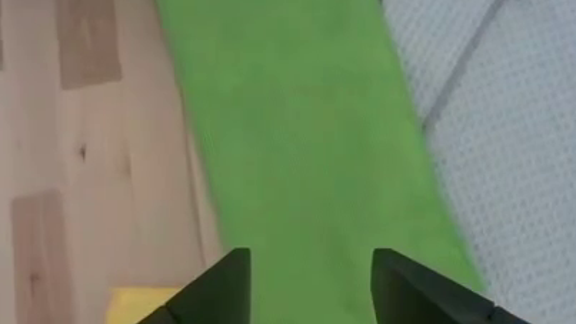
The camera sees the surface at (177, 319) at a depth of 0.068 m.
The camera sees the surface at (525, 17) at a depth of 0.340 m.
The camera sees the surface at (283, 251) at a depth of 0.281 m.
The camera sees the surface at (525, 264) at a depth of 0.301 m.
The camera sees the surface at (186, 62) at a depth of 0.325 m.
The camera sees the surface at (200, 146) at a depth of 0.314 m.
